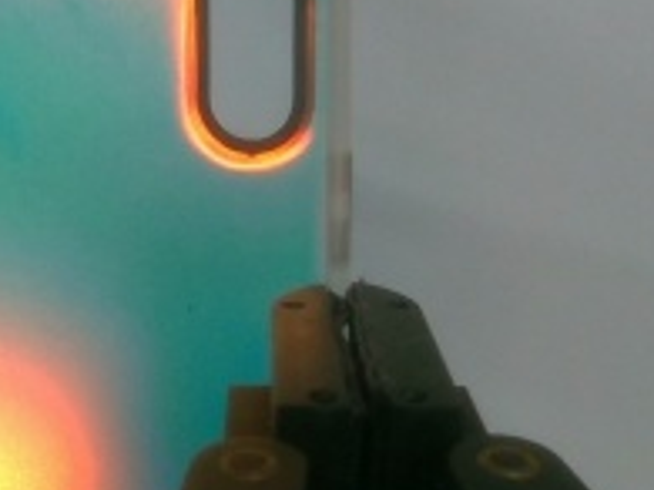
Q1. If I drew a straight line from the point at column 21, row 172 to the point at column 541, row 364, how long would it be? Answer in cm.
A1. 11.1 cm.

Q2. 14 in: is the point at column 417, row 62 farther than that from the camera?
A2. No.

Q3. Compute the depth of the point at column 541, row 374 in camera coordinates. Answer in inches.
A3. 6.1 in.

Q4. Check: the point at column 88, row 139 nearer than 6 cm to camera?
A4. No.

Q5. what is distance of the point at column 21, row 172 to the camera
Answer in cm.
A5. 8.7 cm.

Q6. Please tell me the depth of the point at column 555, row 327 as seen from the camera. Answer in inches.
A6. 6.2 in.

